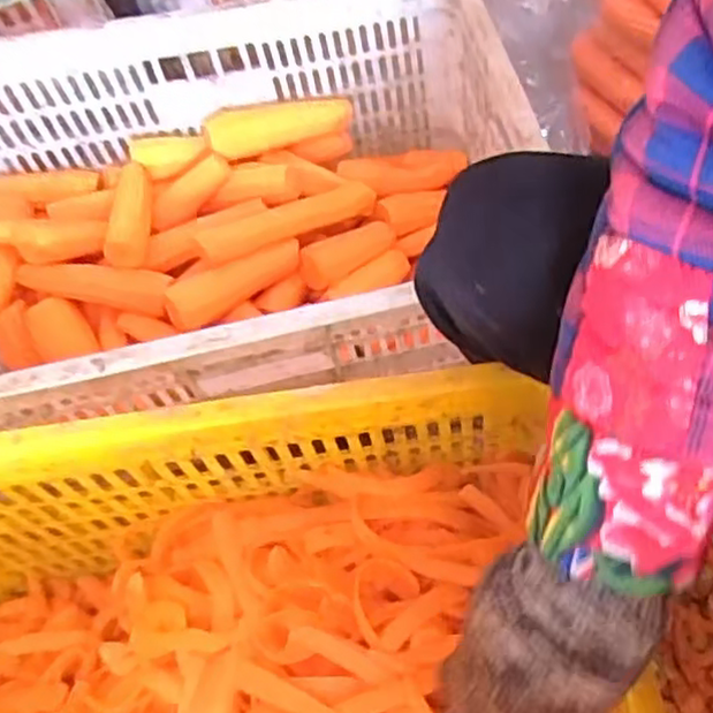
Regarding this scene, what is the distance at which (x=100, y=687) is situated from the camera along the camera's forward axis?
595 mm

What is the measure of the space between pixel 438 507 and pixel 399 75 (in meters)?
0.48

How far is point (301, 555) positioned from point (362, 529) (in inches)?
1.77

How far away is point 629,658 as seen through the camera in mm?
323

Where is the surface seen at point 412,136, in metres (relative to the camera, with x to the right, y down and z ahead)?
(0.071, -0.254, 0.916)

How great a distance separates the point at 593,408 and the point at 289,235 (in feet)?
1.70

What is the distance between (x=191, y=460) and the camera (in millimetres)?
582

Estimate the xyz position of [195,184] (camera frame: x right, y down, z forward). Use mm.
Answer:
(-146, -167, 816)

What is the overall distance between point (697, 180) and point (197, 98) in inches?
25.09

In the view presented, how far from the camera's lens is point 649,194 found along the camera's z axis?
30.0 centimetres

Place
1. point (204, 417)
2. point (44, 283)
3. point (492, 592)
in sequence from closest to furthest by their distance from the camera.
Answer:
point (492, 592), point (204, 417), point (44, 283)

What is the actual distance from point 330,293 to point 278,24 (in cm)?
25.5

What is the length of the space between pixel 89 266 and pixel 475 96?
1.284 ft

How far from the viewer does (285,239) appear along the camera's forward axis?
795 mm

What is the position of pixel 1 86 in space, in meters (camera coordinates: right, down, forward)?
(-0.306, -0.243, 0.795)

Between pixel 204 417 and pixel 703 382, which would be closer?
pixel 703 382

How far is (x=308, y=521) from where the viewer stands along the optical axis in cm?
59.6

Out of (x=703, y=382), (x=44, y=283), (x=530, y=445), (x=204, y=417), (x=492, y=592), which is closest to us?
(x=703, y=382)

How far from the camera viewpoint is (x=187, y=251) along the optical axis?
0.79 metres

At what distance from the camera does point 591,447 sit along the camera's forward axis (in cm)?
32.1

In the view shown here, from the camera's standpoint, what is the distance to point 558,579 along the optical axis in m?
0.34

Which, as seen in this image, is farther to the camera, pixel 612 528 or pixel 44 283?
pixel 44 283
